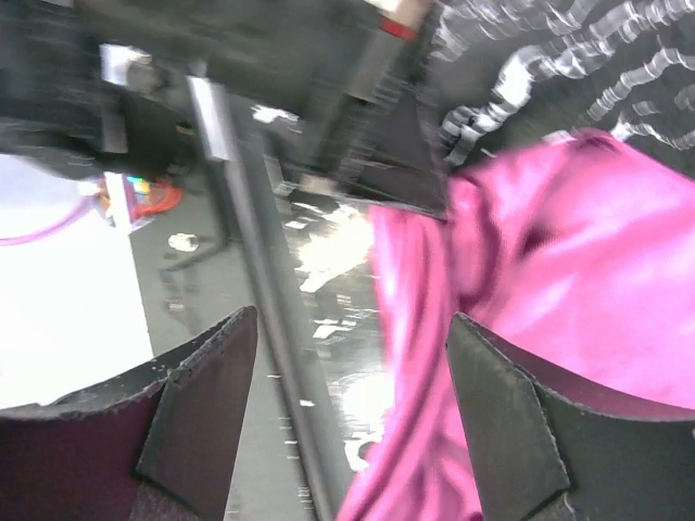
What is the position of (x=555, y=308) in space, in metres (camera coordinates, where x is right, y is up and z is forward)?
(0.115, -0.025, 0.240)

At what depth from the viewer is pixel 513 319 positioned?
248 millimetres

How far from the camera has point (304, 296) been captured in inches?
12.11

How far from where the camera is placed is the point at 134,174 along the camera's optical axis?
0.32m

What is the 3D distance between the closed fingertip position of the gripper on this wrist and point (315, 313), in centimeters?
15.6

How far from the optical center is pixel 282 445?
308 millimetres

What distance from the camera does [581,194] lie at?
236 millimetres

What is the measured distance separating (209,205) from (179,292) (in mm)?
77

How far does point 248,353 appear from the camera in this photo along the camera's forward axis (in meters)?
0.14

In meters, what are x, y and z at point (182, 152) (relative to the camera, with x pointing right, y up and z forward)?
(-0.136, 0.091, 0.340)

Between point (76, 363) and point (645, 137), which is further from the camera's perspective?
point (76, 363)

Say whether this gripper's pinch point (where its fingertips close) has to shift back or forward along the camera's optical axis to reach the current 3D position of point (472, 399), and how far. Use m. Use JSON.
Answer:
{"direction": "back", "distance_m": 0.032}

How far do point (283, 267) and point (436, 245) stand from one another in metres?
0.12

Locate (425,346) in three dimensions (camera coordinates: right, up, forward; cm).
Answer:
(4.0, -4.5, 23.5)

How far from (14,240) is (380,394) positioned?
0.43m

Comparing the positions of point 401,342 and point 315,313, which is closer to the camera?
point 401,342

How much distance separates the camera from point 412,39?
169 mm

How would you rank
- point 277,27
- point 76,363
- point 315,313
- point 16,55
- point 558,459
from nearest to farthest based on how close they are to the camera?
point 558,459 < point 277,27 < point 16,55 < point 315,313 < point 76,363

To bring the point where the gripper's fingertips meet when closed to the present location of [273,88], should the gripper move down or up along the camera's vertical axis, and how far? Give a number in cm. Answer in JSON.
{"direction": "up", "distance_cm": 9.3}

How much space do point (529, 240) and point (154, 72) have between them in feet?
1.12

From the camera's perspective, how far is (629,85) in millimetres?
229

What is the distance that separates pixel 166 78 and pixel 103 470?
38.0cm

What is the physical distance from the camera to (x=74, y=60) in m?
0.24

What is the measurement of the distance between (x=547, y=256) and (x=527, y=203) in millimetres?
34

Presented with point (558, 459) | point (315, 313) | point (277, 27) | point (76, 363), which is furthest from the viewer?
point (76, 363)

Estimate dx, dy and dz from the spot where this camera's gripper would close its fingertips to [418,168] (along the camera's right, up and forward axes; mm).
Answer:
(36, 69, 71)

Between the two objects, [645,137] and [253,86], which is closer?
[253,86]
